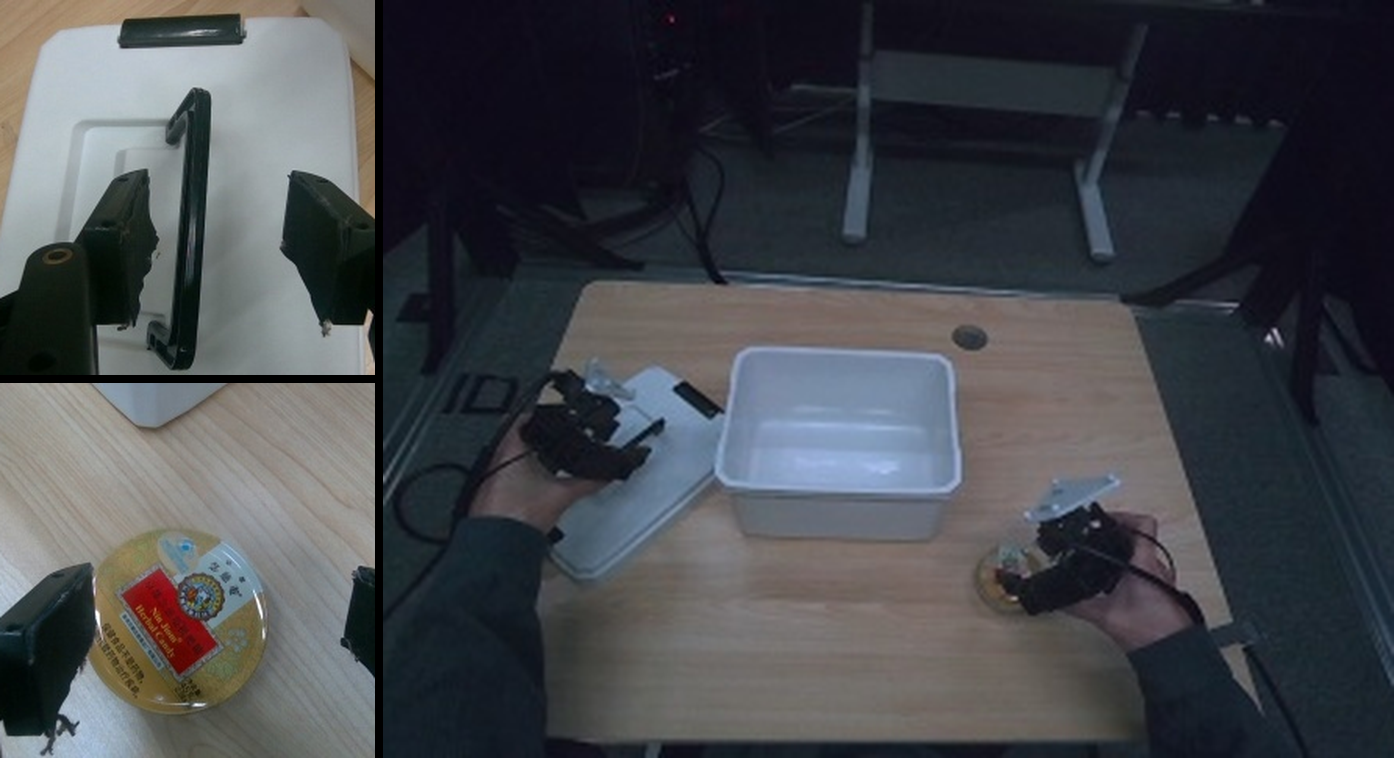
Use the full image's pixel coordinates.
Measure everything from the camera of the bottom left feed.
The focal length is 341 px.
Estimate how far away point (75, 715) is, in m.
0.137
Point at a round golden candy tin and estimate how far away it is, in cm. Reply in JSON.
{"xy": [180, 618], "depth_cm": 12.6}
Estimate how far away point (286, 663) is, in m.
0.147
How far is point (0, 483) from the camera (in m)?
0.162
